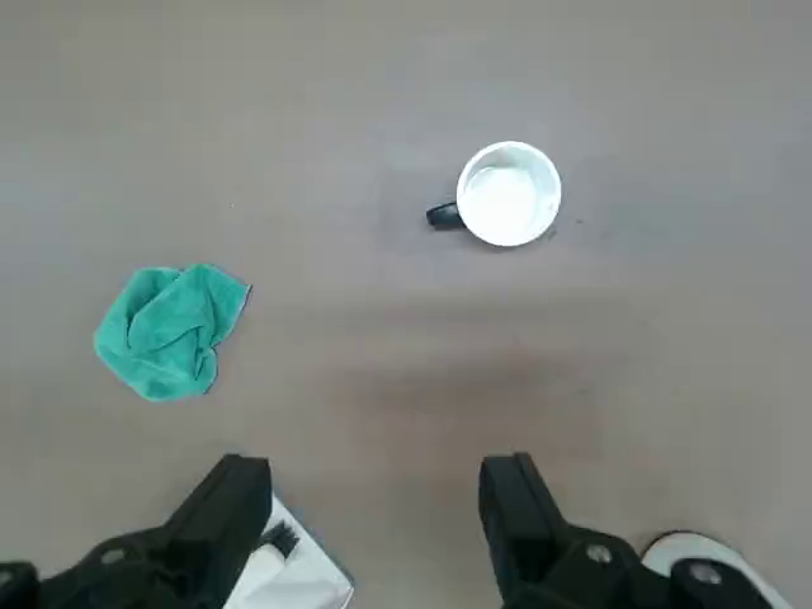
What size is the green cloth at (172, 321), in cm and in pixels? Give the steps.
Actual size ~ 16.1 cm
Edges: (136, 390), (203, 265)
Size in the image = sqrt((203 - 136)**2 + (390 - 265)**2) = 142 px
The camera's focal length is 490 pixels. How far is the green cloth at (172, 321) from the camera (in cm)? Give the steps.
Distance from the camera = focal length * actual size / size in the image = 490 * 16.1 / 142 = 55.6 cm
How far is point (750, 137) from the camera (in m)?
0.513
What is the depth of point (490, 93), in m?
0.518
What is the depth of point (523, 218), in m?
0.511
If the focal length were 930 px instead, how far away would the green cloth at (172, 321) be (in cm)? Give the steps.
Distance from the camera = focal length * actual size / size in the image = 930 * 16.1 / 142 = 105.4 cm
